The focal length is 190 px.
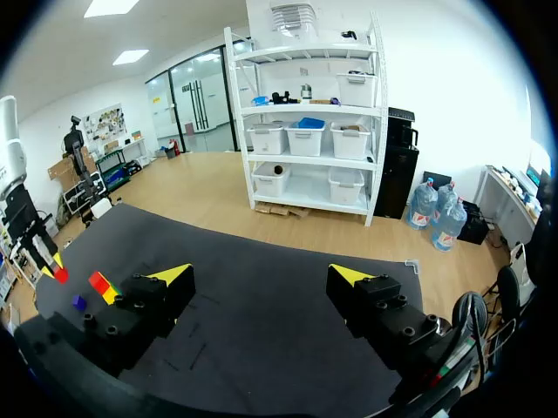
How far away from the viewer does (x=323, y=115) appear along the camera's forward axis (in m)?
1.528

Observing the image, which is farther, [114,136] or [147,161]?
[147,161]

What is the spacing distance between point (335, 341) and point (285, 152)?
1.409 m

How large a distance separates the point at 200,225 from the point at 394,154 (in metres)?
1.879

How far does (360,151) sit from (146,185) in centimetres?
326.4

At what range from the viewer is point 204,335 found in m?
0.245

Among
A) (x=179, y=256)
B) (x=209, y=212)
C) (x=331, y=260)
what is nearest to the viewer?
(x=331, y=260)

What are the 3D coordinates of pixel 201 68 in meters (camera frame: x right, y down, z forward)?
(-1.311, -2.730, 2.846)

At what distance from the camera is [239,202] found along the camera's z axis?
201.6 cm

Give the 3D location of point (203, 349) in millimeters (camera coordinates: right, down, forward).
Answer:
(-105, 248, 221)

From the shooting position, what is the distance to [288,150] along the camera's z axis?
1518mm

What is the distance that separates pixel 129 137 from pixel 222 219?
3.693 m

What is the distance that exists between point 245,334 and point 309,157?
130.2cm

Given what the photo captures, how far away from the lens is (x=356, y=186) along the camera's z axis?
136.2 cm

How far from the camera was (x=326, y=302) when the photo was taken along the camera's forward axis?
11.23 inches

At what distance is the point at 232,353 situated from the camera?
0.219 m

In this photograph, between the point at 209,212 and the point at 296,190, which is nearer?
the point at 296,190

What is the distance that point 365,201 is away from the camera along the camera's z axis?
148.9 cm

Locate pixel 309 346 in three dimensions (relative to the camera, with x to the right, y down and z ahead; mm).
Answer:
(68, 229, 221)

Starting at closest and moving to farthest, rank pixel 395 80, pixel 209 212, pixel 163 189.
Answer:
pixel 395 80 < pixel 209 212 < pixel 163 189

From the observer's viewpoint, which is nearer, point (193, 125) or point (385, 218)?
point (385, 218)

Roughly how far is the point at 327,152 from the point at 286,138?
36.5 cm

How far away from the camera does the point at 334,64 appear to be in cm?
122.8
